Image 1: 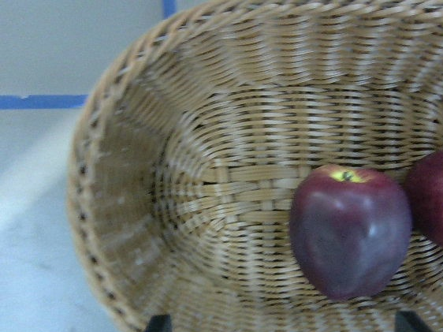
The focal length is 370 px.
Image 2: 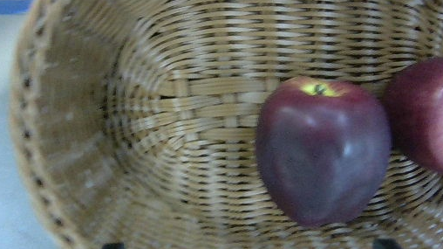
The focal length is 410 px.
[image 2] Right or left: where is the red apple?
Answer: right
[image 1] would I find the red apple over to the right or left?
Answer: right
